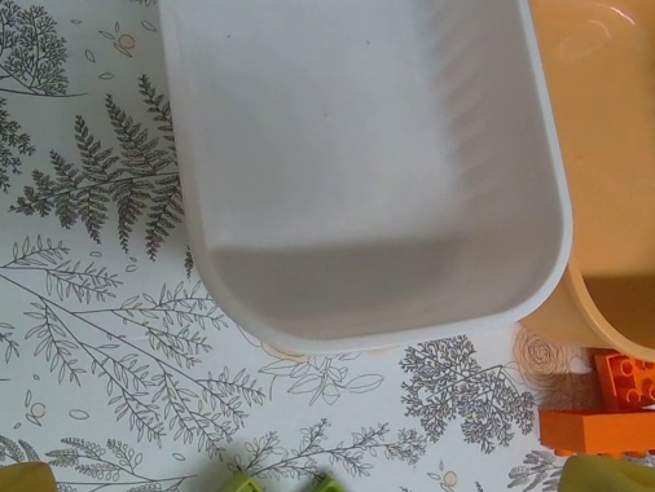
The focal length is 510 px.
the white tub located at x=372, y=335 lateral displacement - right 0.025 m
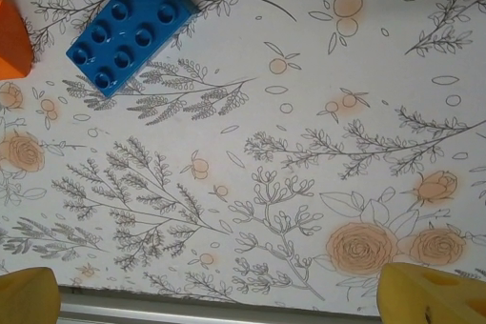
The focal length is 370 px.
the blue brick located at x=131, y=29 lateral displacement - left 0.039 m
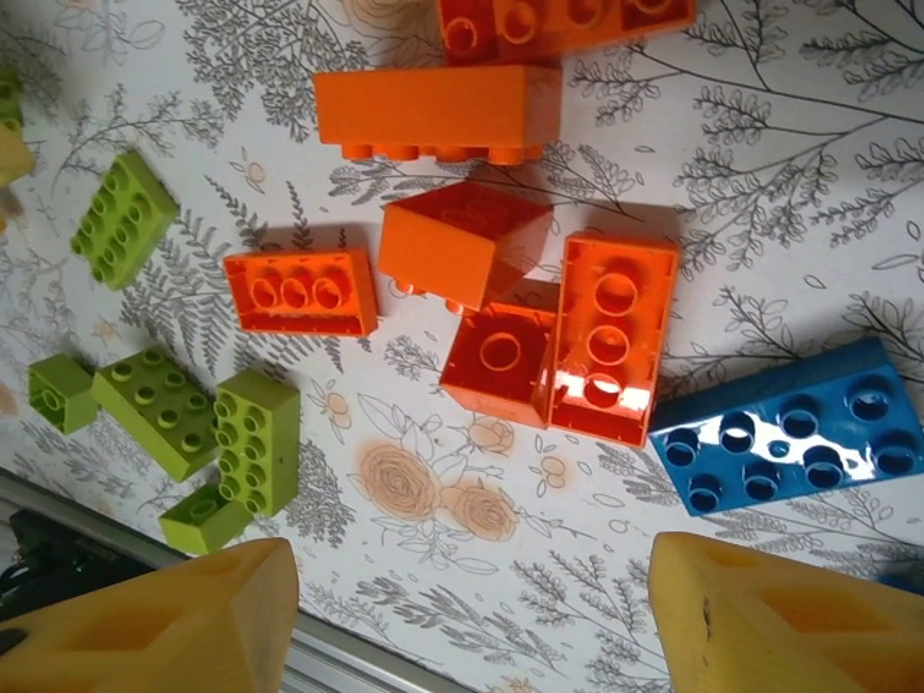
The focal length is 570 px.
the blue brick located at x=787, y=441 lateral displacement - right 0.086 m
